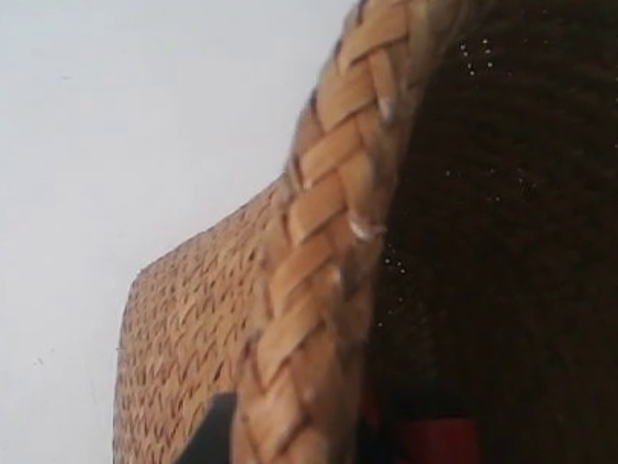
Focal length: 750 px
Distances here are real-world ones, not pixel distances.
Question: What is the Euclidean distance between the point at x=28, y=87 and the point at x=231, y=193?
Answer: 16.3 cm or so.

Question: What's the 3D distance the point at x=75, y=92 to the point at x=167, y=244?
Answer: Roughly 14.7 cm in a straight line.

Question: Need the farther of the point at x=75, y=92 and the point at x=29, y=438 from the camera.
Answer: The point at x=75, y=92 sits farther back.

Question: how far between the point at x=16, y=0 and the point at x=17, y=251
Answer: Somewhere around 24.3 cm.

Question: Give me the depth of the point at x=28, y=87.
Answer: Looks like 51.5 cm.

